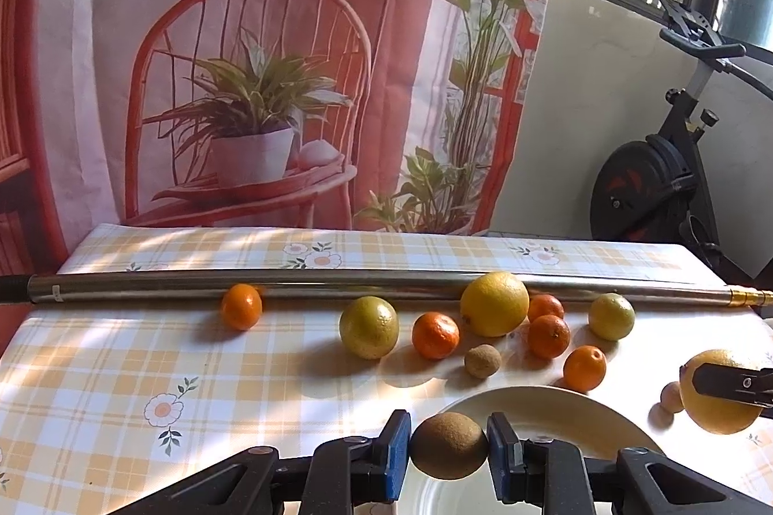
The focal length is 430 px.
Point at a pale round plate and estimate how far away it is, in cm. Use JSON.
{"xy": [433, 510], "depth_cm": 23.9}
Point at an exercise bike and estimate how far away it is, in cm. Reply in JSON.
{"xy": [651, 194], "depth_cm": 119.2}
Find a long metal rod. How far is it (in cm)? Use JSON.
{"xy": [176, 283], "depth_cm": 33.5}
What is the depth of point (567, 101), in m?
1.353
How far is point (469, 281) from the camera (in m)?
0.406
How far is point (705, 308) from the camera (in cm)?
50.7
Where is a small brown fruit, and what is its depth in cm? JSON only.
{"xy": [449, 447], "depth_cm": 13.5}
